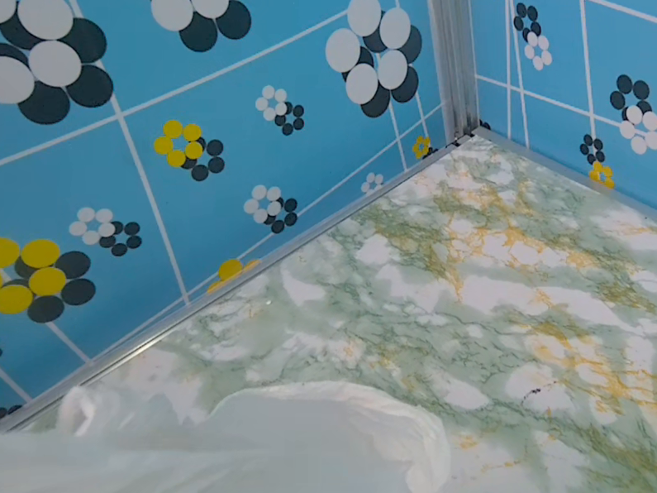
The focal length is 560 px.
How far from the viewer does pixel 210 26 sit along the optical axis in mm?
601

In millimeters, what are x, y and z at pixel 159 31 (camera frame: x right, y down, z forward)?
(-143, -187, 583)

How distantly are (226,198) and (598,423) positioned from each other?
1.529 feet

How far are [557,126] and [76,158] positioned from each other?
512 millimetres

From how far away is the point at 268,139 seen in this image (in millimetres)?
685

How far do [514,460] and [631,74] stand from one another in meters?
0.395

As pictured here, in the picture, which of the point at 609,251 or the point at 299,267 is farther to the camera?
the point at 299,267

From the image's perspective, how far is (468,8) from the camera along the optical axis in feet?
2.297

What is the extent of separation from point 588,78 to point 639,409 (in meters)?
0.362

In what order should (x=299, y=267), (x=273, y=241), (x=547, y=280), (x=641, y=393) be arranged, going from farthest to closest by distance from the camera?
(x=273, y=241) > (x=299, y=267) > (x=547, y=280) > (x=641, y=393)

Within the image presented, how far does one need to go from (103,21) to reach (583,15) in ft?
1.499

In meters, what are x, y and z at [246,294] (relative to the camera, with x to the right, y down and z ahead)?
(-0.076, 0.048, 0.636)

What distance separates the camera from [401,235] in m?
0.635

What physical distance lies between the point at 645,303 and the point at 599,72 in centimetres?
25.6

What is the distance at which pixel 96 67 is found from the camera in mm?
572

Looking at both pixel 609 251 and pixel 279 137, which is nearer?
pixel 609 251

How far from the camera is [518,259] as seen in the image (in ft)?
1.826

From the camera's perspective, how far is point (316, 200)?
754 millimetres

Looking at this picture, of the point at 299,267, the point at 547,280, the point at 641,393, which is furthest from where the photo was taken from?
the point at 299,267

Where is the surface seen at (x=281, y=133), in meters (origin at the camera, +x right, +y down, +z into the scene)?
(-0.045, -0.123, 0.689)

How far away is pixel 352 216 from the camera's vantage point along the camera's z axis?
0.685m

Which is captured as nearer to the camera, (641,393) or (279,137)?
(641,393)

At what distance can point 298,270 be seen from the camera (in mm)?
640
